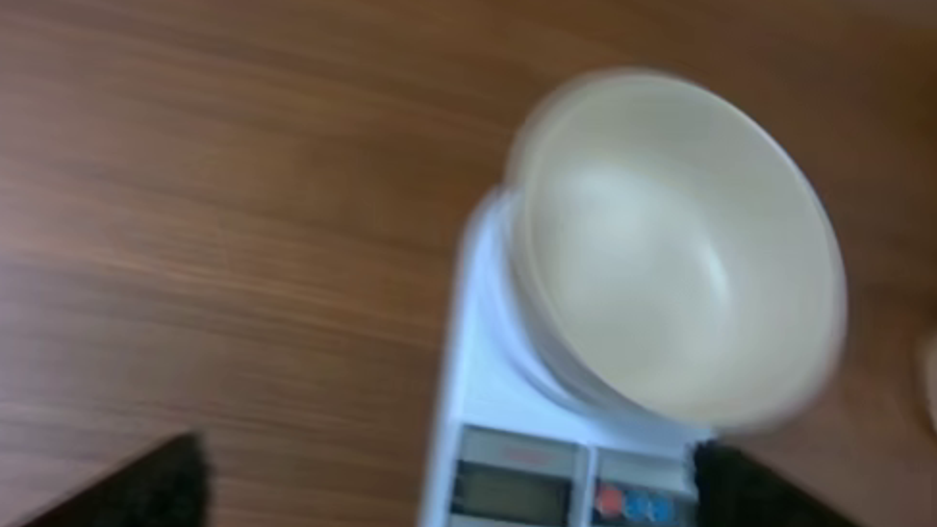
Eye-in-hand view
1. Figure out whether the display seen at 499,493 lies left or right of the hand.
Right
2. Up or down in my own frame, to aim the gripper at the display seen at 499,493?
Down
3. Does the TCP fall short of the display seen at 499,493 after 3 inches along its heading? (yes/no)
Yes
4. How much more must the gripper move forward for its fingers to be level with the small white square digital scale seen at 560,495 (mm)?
153 millimeters
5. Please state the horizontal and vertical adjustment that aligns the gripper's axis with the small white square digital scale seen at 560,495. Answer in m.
0.048 meters to the right, 0.170 meters down
